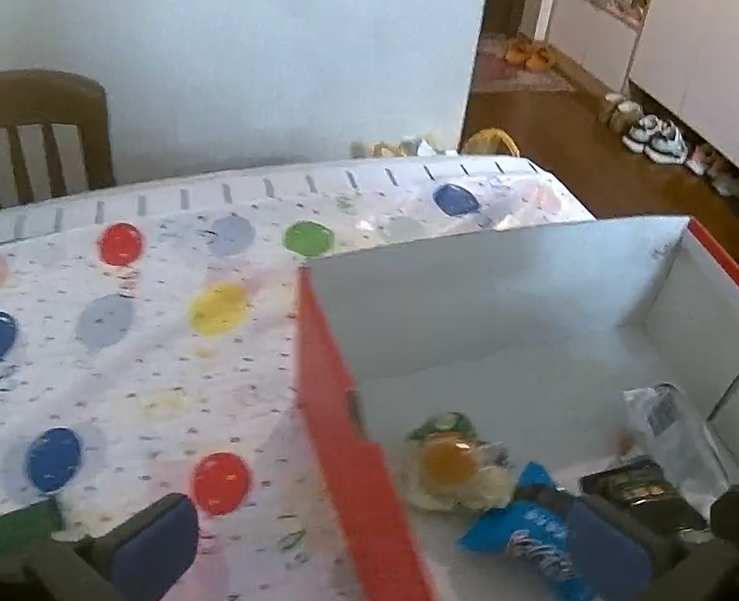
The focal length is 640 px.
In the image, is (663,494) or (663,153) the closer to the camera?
(663,494)

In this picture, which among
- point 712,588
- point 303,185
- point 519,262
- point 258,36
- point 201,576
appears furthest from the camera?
point 258,36

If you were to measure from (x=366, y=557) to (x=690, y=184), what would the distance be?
7.432 feet

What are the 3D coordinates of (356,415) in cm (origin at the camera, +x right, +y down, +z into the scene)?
(-0.6, 4.8, 26.8)

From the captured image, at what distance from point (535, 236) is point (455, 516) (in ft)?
0.552

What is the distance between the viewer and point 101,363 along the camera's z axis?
0.396 meters

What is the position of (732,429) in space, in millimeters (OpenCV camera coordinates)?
(245, 83, 374)

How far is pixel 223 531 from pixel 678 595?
28.6 centimetres

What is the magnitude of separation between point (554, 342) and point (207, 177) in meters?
0.332

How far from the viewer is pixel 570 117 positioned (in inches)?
94.61

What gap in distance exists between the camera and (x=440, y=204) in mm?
548

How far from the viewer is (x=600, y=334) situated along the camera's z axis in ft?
1.475

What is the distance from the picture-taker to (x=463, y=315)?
389 millimetres

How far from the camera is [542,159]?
212.6 centimetres

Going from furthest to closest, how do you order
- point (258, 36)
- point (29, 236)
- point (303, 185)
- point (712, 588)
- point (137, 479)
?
point (258, 36)
point (303, 185)
point (29, 236)
point (137, 479)
point (712, 588)

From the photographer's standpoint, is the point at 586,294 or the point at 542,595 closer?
the point at 542,595

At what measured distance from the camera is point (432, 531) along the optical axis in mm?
328

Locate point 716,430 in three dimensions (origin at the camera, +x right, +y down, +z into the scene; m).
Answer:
(0.241, 0.086, 0.389)

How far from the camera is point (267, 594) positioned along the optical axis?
295 mm

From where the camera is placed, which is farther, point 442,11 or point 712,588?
point 442,11

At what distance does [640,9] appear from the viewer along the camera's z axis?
2.212 metres

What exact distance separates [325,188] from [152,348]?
0.734ft

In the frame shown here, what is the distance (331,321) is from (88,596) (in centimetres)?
28.3
